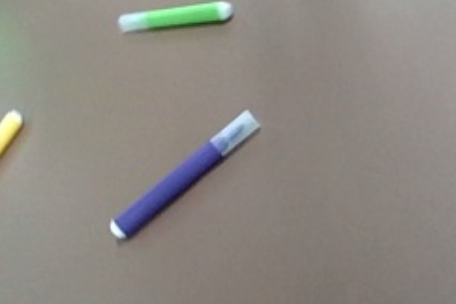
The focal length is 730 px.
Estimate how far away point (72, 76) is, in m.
0.701
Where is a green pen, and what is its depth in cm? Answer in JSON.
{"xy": [212, 12], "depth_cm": 63.7}
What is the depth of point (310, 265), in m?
0.439
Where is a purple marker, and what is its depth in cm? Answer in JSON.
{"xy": [244, 124], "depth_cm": 53.1}
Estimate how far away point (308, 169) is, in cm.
48.5
